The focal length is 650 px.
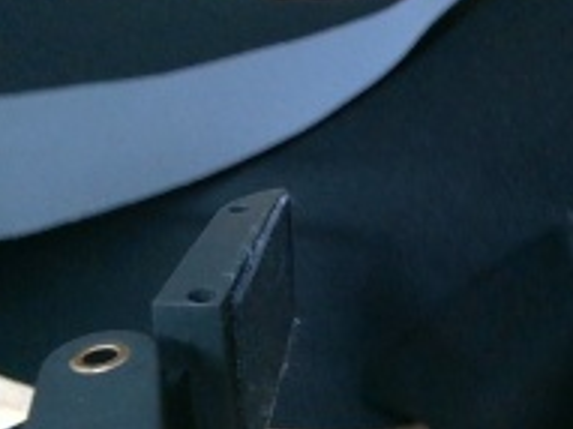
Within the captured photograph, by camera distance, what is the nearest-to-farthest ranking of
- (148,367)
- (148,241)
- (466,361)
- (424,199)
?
1. (148,367)
2. (466,361)
3. (424,199)
4. (148,241)

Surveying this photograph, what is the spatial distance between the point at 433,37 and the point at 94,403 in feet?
0.44

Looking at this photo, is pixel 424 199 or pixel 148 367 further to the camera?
pixel 424 199

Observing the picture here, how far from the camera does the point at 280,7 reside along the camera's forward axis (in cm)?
18.9

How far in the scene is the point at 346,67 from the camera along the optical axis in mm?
173

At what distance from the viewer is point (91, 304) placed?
0.17 metres

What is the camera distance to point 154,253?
16.9 cm

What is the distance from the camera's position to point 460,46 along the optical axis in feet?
0.53

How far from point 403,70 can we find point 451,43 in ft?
0.05

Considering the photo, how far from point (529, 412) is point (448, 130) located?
0.08 meters

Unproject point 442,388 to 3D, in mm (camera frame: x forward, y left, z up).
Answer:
(95, -23, -26)

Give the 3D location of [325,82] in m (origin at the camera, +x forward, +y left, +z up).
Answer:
(0.174, -0.011, 0.035)

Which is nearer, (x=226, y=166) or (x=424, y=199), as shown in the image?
(x=424, y=199)

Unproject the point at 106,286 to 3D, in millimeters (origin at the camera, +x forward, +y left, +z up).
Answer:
(169, 43, -18)

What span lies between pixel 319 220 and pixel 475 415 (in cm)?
7.0

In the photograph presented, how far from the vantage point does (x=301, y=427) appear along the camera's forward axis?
11.7 cm

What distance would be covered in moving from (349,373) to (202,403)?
0.05 meters

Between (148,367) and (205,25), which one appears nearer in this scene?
(148,367)

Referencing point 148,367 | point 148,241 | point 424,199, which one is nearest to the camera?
point 148,367

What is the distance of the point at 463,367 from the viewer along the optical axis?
0.09m

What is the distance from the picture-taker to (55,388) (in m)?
0.07

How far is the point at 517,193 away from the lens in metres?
0.12

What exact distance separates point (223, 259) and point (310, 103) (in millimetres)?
97
